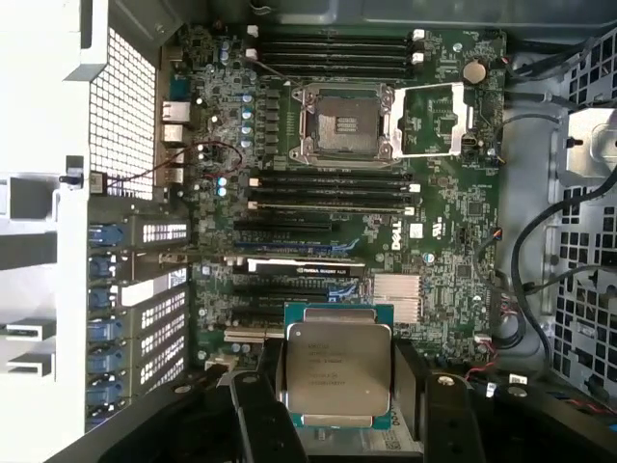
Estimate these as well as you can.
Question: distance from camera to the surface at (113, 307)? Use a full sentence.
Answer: The z-distance from the camera to the surface at (113, 307) is 9.8 in.

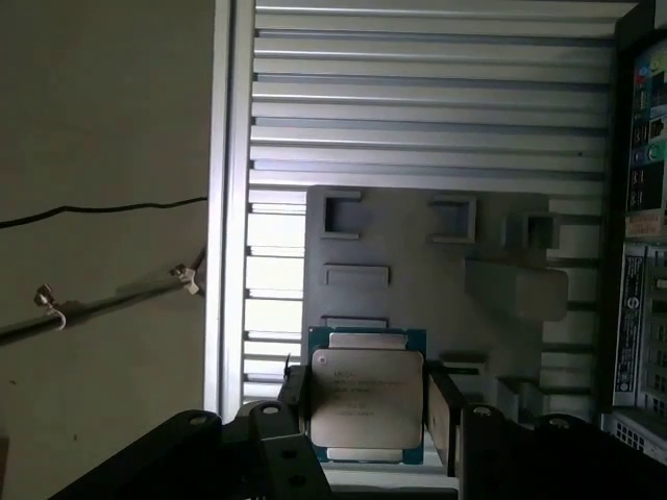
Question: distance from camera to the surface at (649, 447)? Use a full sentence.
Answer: The z-distance from the camera to the surface at (649, 447) is 12.6 in.

